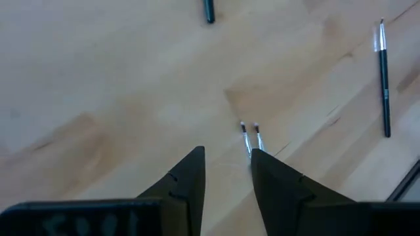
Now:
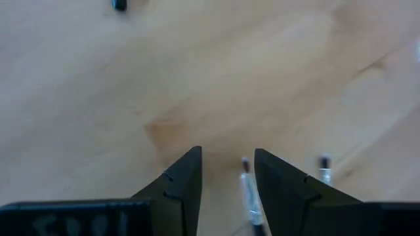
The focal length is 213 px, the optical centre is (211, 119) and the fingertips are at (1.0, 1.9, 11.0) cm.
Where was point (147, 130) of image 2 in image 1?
[225, 93]
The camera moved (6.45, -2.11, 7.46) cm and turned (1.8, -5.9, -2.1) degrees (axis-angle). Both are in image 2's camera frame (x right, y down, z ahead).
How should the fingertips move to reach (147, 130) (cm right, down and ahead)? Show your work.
Match in image 1: (225, 93)
Lens distortion: small
Without the rotation = (225, 93) rotated by (-1.8, 5.9, 2.1) degrees = (248, 100)
Disparity in x = 248 - 147 = 101 px
Pixels from centre = 248 - 211 = 37 px
Depth = (focal length * move right - pixels from centre * move ahead) / disparity = (213 * 6.45 - 37 * 7.46) / 101 = (1373.85 - 276.02) / 101 = 1097.83 / 101 = 10.9 cm
Right of the camera = (x - centre x) * depth / focal length = (147 - 211) * 10.9 / 213 = -3.3 cm
Down from the camera = (y - centre y) * depth / focal length = (130 - 119) * 10.9 / 213 = 0.6 cm
From the fingertips = (right, down, depth) - fingertips = (-3.3, 0.6, 10.9) - (1.0, 1.9, 11.0) = (-4.3, -1.3, -0.1) cm
Between the fingers? maybe
